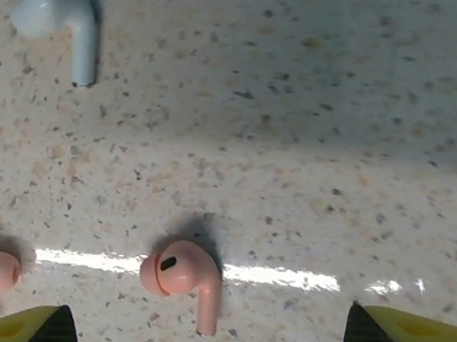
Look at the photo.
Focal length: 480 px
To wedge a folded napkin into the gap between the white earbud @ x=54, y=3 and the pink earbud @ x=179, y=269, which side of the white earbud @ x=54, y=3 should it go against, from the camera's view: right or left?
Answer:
Right
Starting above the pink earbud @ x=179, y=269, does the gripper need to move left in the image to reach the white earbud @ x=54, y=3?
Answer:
Yes
